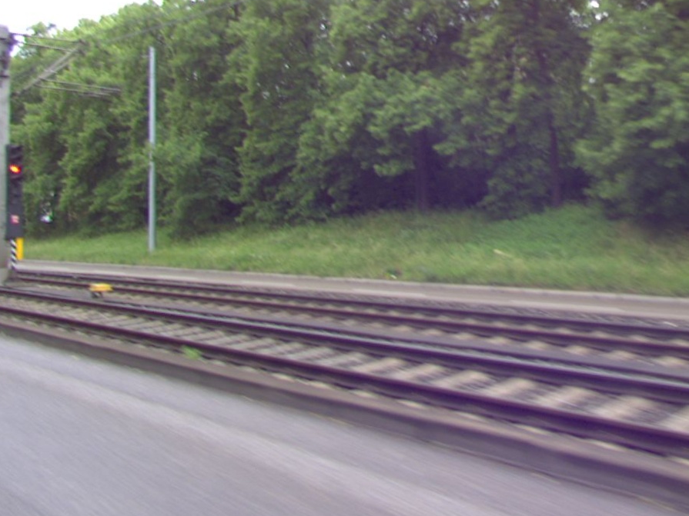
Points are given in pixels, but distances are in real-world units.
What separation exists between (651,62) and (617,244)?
551cm

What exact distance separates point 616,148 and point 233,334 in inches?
500

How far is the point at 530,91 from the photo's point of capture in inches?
1042

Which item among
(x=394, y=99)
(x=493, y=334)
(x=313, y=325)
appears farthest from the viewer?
(x=394, y=99)

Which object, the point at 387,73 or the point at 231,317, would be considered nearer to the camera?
the point at 231,317

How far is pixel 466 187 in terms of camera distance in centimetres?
4168

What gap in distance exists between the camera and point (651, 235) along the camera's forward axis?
73.1ft

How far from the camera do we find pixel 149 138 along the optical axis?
1704 inches

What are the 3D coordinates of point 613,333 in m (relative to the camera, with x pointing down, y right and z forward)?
(1.09, 3.90, 10.79)

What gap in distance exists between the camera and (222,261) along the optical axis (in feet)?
118

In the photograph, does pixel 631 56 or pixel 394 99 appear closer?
pixel 631 56

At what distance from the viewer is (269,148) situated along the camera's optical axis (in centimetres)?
3736

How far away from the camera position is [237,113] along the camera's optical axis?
41.8m

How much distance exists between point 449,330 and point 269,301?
700 cm

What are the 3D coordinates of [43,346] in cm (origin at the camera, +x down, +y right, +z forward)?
(109, -380, 1089)

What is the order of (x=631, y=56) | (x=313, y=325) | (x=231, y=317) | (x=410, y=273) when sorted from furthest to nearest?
1. (x=410, y=273)
2. (x=631, y=56)
3. (x=231, y=317)
4. (x=313, y=325)

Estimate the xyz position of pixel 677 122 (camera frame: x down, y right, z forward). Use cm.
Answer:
(-341, 863, 1878)

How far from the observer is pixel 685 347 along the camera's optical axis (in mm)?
9561

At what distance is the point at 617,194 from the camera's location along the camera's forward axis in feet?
74.2

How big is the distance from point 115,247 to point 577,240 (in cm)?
3149

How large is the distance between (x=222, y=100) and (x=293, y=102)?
6.17m

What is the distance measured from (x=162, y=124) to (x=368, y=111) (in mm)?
20770
